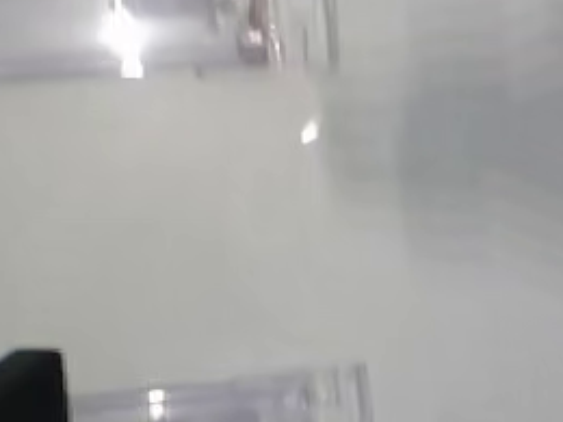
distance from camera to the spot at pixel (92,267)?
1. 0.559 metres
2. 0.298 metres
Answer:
2.
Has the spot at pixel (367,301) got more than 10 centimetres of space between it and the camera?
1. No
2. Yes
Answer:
2.
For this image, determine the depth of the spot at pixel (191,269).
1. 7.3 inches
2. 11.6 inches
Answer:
2.
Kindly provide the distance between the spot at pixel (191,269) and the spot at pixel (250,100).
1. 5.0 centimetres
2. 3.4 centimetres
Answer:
1.
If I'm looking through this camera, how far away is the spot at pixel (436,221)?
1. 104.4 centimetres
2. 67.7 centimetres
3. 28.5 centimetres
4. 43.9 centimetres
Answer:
3.
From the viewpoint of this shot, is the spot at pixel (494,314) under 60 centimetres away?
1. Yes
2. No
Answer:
1.
